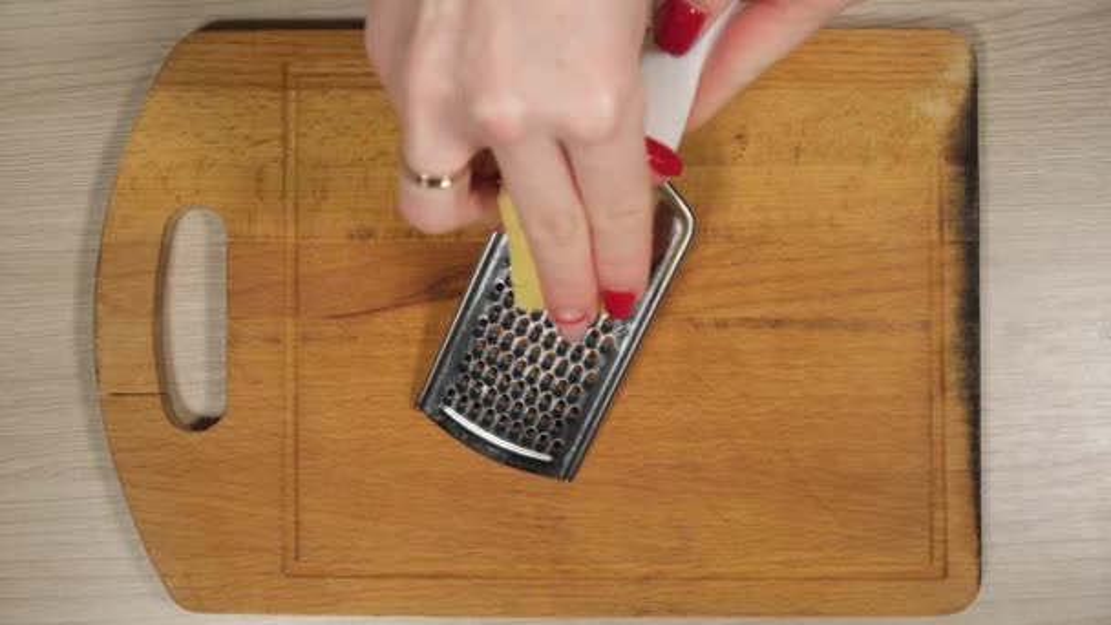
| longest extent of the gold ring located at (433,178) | 1.7 cm |
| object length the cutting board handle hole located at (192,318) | 8.3 cm |
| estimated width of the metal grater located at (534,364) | 6.7 cm |
